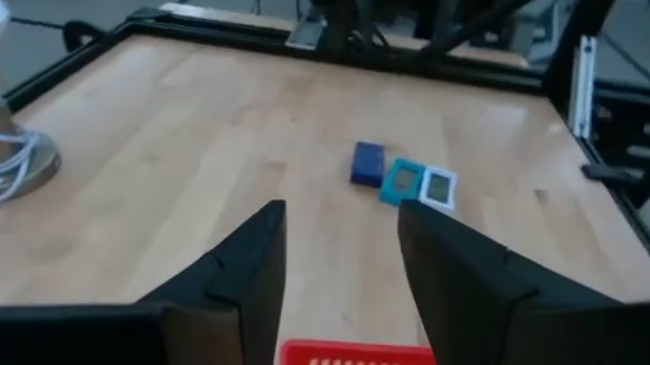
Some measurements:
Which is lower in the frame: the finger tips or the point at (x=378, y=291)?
In the frame, the point at (x=378, y=291) appears lower than the finger tips.
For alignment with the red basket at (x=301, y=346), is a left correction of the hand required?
Yes.
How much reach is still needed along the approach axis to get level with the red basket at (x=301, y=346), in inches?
About 3.5 inches, forward only.
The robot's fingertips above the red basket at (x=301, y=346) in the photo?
Yes.
